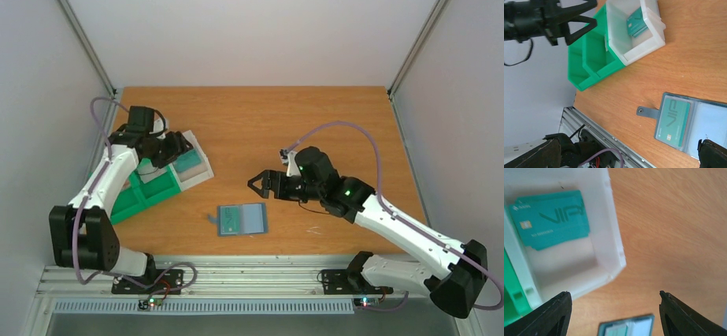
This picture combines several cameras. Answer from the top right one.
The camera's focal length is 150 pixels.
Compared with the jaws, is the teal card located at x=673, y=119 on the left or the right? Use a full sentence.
In the photo, the teal card located at x=673, y=119 is found to the right of the gripper.
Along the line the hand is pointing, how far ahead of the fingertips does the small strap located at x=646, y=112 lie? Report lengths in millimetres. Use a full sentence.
The approach-axis offset between the TCP and the small strap located at x=646, y=112 is 214 mm.
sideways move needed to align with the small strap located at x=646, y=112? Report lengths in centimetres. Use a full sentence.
With respect to the gripper tips, the lateral displacement of the small strap located at x=646, y=112 is 3.9 cm right.
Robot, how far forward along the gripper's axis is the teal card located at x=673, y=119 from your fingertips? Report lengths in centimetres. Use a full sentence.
Projected onto the approach axis, the distance from the fingertips to the teal card located at x=673, y=119 comes to 18.0 cm.
